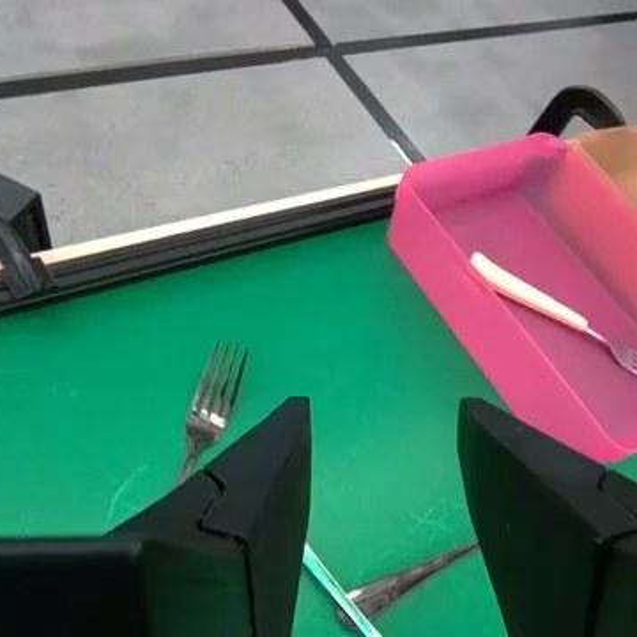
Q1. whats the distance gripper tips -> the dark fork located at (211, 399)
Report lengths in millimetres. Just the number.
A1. 267

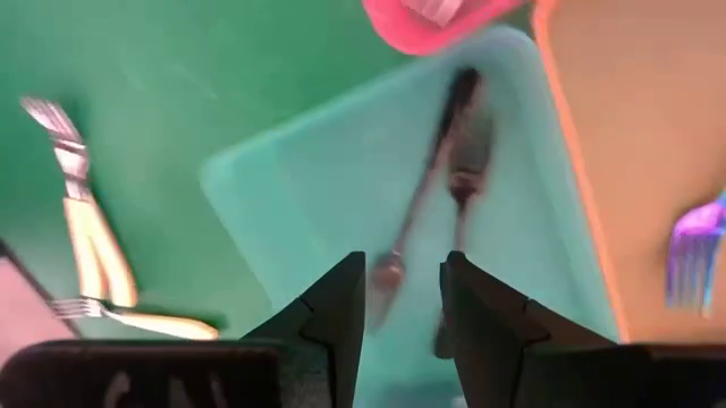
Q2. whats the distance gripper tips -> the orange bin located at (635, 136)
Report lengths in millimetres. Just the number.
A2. 187

